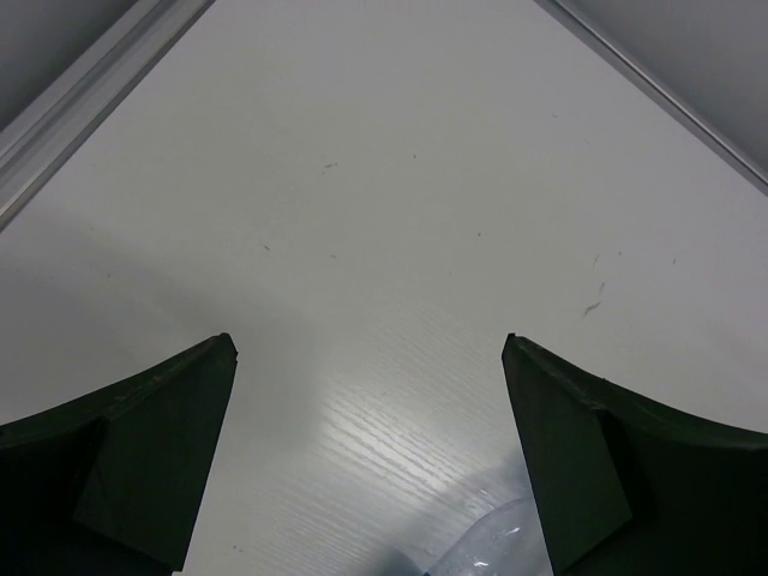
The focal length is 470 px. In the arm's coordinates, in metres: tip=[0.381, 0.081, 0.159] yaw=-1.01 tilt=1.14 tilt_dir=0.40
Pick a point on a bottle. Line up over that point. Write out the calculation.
Bottle: at (502, 545)
Going straight down, the gripper lands at: (296, 376)
Offset right in the picture ≈ 0.138 m
Offset up in the picture ≈ -0.109 m
Picture right, in the arm's axes = (cos(yaw), sin(yaw)) = (cos(-1.01), sin(-1.01)) = (0.532, -0.847)
Picture up, in the arm's axes = (-sin(yaw), cos(yaw)) = (0.847, 0.532)
Move = offset right × picture right + offset up × picture up = 0.138 × (0.532, -0.847) + (-0.109) × (0.847, 0.532) = (-0.019, -0.175) m
Goal = tip + move = (0.381, 0.081) + (-0.019, -0.175) = (0.362, -0.094) m
Distance to move = √((-0.019)² + (-0.175)²) = 0.176 m
Lined up to begin with (within 0.02 m)? 0.176 ≥ 0.02, so no
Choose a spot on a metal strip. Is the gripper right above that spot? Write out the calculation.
Metal strip: at (60, 120)
Going straight down, the gripper lands at: (296, 376)
Offset right in the picture ≈ -0.147 m
Offset up in the picture ≈ 0.151 m
Picture right, in the arm's axes = (cos(yaw), sin(yaw)) = (cos(-1.01), sin(-1.01)) = (0.532, -0.847)
Picture up, in the arm's axes = (-sin(yaw), cos(yaw)) = (0.847, 0.532)
Move = offset right × picture right + offset up × picture up = -0.147 × (0.532, -0.847) + 0.151 × (0.847, 0.532) = (0.050, 0.205) m
Goal = tip + move = (0.381, 0.081) + (0.050, 0.205) = (0.431, 0.286) m
Distance to move = √(0.050² + 0.205²) = 0.211 m
Lined up (within 0.02 m)? 0.211 ≥ 0.02, so no
